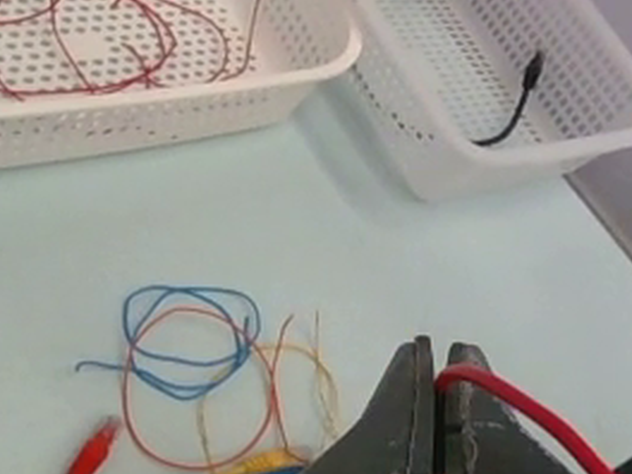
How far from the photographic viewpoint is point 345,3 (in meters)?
0.711

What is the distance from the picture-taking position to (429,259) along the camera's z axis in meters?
0.720

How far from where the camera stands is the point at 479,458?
0.094 meters

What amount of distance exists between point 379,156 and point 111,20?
0.229m

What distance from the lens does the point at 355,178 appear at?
0.740 meters

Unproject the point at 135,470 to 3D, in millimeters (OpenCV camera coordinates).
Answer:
(-99, 131, 540)

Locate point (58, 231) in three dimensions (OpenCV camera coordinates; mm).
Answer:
(-158, -3, 613)

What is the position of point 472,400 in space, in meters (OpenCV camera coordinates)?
(0.019, 0.020, 0.114)

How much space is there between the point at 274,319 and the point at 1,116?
8.25 inches

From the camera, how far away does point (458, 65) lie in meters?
0.877

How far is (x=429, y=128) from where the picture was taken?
67.4 centimetres

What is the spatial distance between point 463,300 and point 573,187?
0.207m

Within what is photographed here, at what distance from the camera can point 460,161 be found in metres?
0.673

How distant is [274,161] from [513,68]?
297 millimetres

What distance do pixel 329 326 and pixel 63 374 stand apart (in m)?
0.178

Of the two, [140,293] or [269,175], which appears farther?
[269,175]

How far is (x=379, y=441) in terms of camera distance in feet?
0.329

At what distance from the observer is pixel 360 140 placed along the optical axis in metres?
0.769

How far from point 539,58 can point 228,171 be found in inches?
13.40
